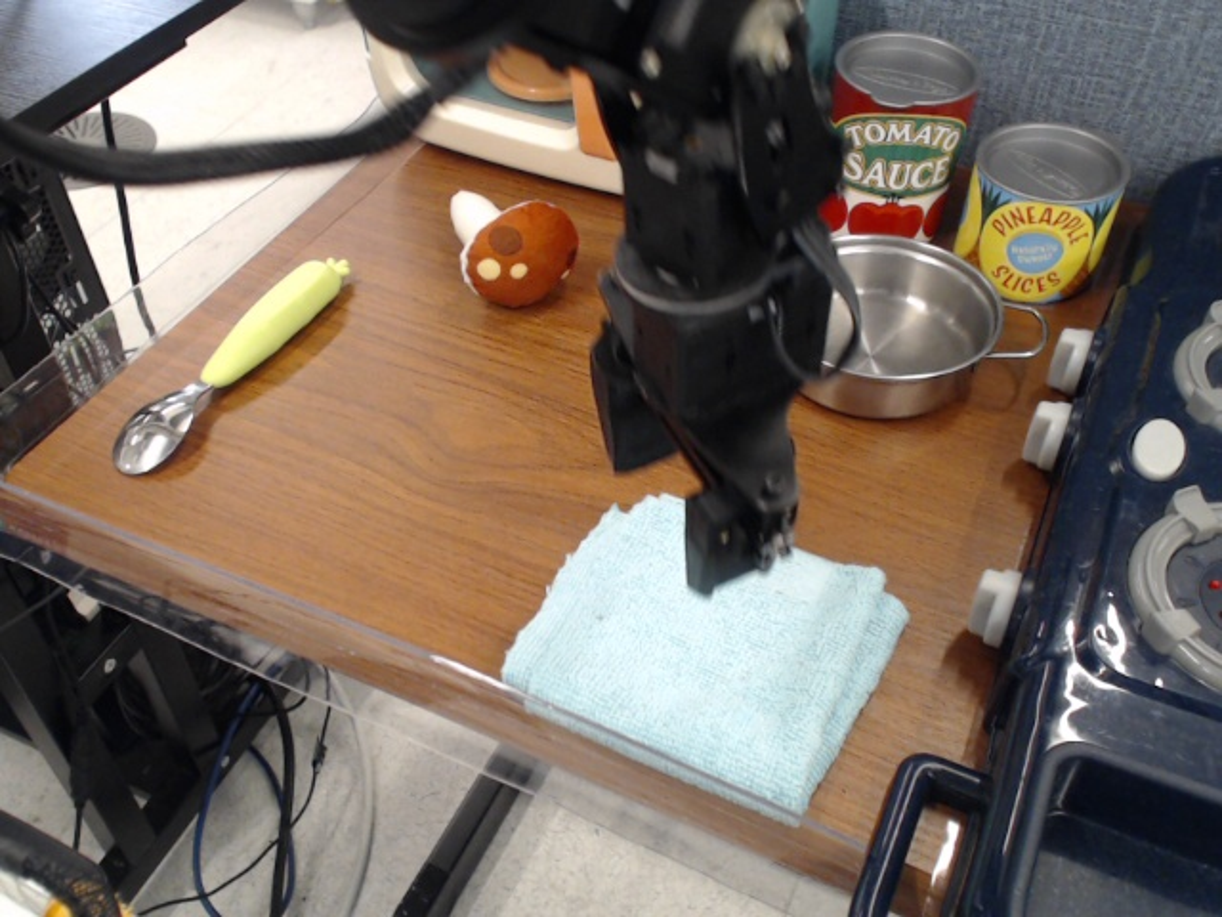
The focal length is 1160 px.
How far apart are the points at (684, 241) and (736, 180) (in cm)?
2.0
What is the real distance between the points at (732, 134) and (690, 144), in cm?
1.0
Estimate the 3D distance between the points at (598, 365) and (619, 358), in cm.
0.7
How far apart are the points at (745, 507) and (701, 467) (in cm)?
2.6
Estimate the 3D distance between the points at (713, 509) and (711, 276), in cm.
6.9
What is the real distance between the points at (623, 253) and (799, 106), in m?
0.061
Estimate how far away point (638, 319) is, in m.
0.314
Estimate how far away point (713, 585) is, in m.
0.338
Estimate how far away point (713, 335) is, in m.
0.294
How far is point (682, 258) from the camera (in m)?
0.277
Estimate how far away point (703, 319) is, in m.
0.281
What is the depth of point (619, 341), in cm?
35.5
